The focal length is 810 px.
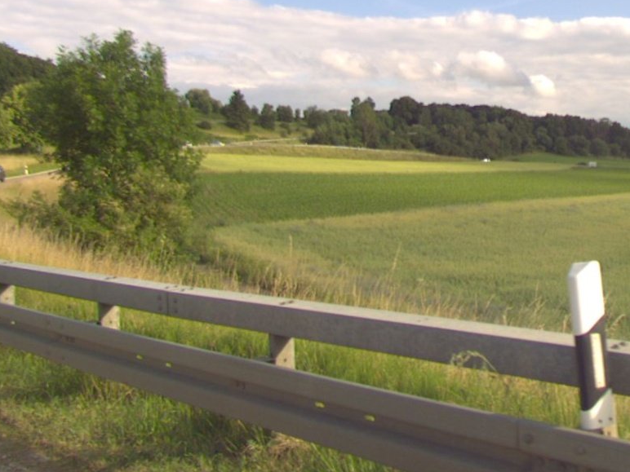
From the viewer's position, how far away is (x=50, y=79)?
26.1m

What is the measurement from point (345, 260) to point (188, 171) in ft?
66.5

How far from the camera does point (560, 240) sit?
2438 inches

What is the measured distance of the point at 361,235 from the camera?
6011 centimetres

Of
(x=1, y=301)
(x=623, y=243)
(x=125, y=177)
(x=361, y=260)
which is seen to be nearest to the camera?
(x=1, y=301)

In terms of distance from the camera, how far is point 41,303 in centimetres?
1167

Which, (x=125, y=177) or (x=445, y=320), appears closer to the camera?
(x=125, y=177)

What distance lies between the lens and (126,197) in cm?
2853

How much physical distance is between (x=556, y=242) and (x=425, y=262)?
58.0 ft

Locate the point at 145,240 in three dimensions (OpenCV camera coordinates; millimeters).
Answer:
(-4775, 108, 25082)

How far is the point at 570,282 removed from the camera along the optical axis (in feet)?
140

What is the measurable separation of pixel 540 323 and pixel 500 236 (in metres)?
31.5

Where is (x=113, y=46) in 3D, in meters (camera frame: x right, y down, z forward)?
(-6.25, -5.88, 27.04)

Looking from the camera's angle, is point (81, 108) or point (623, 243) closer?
point (81, 108)

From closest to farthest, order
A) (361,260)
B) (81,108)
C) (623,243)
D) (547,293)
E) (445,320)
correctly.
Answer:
(81,108), (445,320), (547,293), (361,260), (623,243)

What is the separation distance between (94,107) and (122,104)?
3.22ft

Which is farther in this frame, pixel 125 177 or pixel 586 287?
pixel 586 287

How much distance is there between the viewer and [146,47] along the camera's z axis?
91.6 ft

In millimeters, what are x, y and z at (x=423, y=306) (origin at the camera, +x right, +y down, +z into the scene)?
(4711, 2968, 35346)

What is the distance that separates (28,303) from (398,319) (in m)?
21.3

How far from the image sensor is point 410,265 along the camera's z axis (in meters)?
48.2

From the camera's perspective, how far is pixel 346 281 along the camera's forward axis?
41624 mm

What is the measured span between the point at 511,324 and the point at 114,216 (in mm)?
15396
